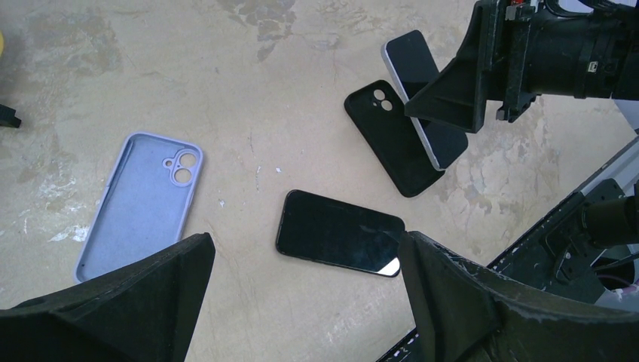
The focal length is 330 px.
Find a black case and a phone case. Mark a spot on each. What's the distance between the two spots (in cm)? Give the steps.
Black case: pixel (384, 136), depth ~ 41.1 cm
Phone case: pixel (139, 204), depth ~ 30.7 cm
Difference in the image plane ~ 26.5 cm
Depth difference = 41.1 - 30.7 = 10.4 cm
Distance = sqrt(difference in the image plane**2 + depth difference**2) = sqrt(26.5**2 + 10.4**2) = 28.5 cm
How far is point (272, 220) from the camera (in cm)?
34.5
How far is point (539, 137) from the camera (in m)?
0.504
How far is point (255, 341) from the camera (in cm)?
31.0
